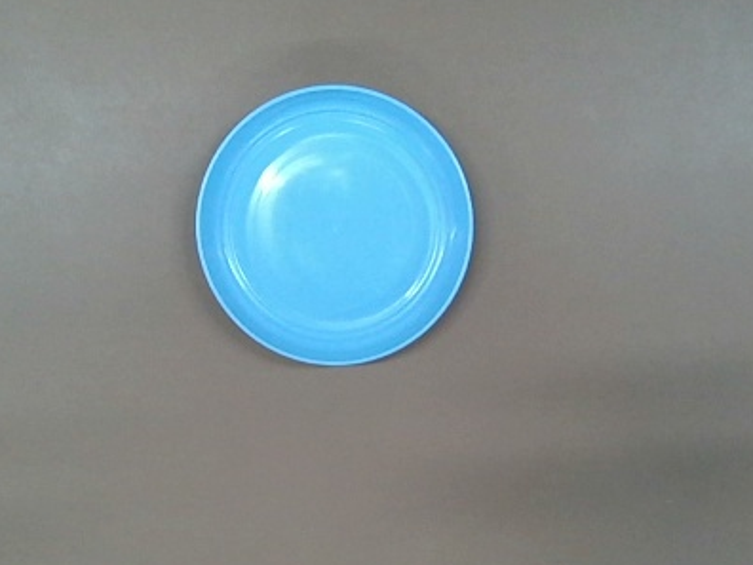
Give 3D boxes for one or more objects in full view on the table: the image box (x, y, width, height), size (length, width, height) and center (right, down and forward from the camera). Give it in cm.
1. blue plate: [196, 86, 277, 279], [19.3, 19.1, 1.8], [-3.1, -4.0, 54.1] cm

